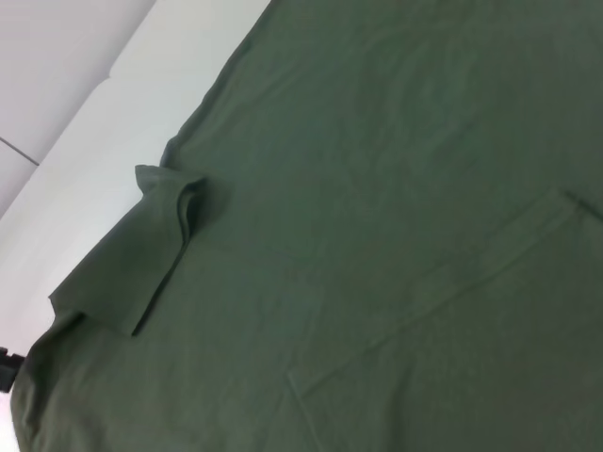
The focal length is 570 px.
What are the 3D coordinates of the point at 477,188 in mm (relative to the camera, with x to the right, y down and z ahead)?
(100, -23, 336)

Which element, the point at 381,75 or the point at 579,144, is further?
the point at 381,75

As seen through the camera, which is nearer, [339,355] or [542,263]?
[542,263]

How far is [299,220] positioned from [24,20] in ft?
1.947

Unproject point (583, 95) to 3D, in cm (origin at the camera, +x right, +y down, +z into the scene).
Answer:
(15.7, -7.5, 32.8)

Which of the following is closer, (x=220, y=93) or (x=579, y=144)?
(x=579, y=144)

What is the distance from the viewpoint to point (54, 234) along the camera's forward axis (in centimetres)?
65.5

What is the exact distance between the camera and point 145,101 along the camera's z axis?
2.314 feet

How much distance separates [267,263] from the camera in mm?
410

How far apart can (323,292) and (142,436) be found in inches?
6.27

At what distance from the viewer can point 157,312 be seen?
1.494ft

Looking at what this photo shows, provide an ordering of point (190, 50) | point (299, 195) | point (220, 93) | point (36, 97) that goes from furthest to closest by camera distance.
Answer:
point (36, 97), point (190, 50), point (220, 93), point (299, 195)

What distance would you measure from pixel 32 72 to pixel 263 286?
0.590 meters

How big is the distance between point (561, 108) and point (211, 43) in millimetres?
458

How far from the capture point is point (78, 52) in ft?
2.744

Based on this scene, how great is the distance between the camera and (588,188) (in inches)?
11.60

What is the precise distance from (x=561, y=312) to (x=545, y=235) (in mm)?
43

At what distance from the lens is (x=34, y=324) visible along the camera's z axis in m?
0.571

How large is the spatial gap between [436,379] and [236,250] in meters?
0.201

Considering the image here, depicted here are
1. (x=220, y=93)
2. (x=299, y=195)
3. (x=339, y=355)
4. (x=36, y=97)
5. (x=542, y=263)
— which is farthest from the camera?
(x=36, y=97)

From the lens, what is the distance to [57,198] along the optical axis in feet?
2.316

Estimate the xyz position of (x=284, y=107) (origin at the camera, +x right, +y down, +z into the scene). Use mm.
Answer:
(-20, -107, 508)

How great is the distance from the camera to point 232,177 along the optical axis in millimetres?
497
